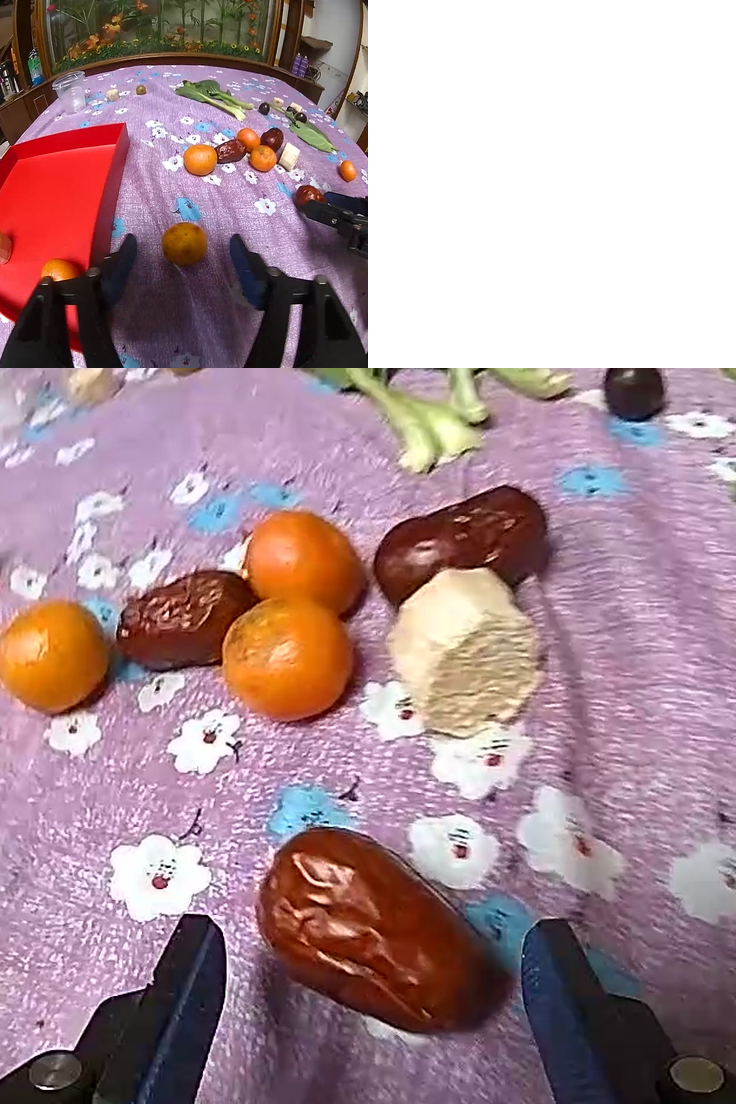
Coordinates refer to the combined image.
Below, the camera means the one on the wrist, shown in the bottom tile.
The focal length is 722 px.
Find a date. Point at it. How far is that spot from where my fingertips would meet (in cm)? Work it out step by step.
Where the fingertips would meet: at (375, 943), depth ≈ 12.9 cm
Date: at (370, 942), depth ≈ 11.9 cm
Forward = object depth - fingertip depth = 11.9 - 12.9 = -1.0 cm
Right of the fingertips ≈ -0.1 cm
Down from the fingertips ≈ -0.3 cm
Straight-line distance = sqrt(forward^2 + right^2 + down^2) = sqrt((-1.0)^2 + (-0.1)^2 + (-0.3)^2) = 1.0 cm
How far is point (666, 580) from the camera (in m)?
0.19
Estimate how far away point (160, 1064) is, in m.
0.08
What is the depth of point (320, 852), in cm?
12.8
